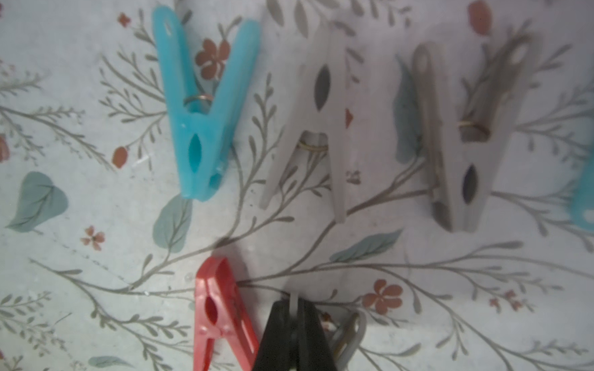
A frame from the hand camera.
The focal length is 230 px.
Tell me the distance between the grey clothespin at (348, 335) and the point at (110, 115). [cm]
Straight line: 12.6 cm.

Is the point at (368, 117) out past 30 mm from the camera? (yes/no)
Yes

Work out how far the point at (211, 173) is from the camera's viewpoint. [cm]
The depth is 7.5 cm.

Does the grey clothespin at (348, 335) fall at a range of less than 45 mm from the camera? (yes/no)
No

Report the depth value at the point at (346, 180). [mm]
I'd say 84 mm.

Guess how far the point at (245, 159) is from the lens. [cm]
That's 8.5 cm.

